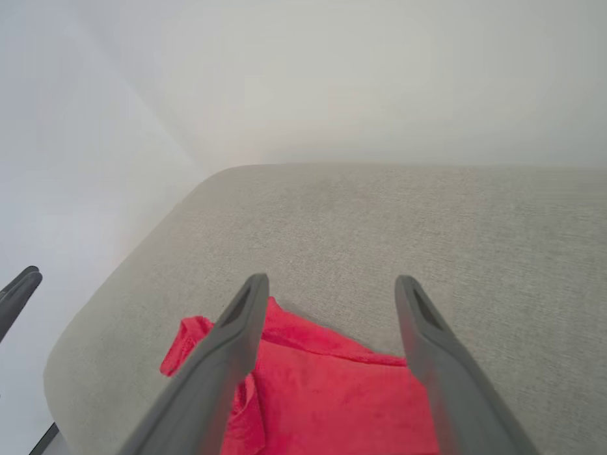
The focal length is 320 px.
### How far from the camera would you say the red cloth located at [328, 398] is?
~198 millimetres

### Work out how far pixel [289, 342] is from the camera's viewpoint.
~265 millimetres

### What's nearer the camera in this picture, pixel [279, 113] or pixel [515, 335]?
pixel [515, 335]

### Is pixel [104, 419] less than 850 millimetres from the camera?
yep

